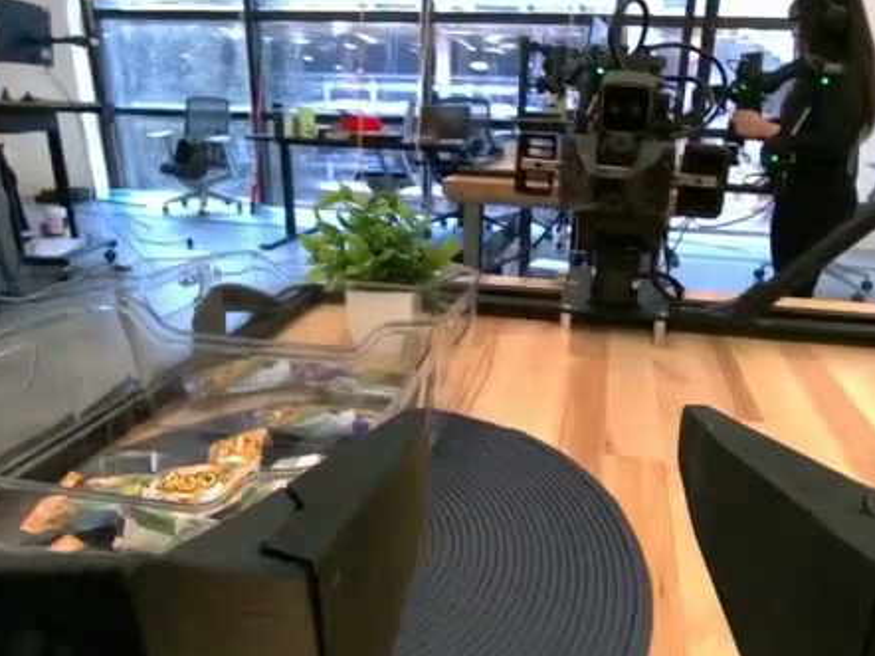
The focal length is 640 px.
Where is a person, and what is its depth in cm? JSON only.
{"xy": [828, 102], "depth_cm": 191.2}
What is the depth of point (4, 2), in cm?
325.7
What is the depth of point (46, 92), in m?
3.741
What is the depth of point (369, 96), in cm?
470.1
